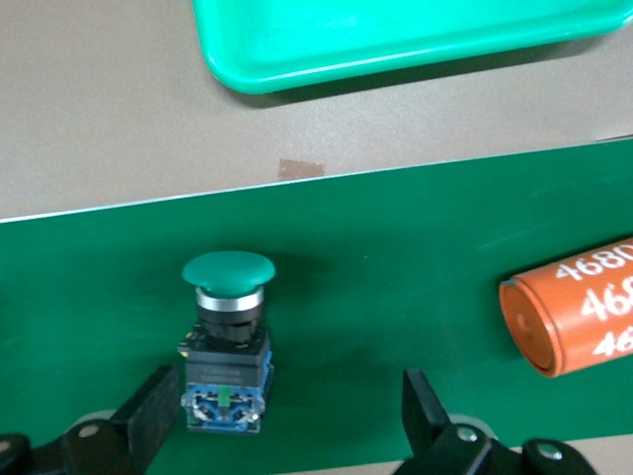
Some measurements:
Operator: Where in the image do you see the round-capped green button, and how far from the camera (in m)? Format: JSON
Robot: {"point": [226, 341], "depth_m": 0.164}
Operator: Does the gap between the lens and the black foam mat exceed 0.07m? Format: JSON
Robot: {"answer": null}
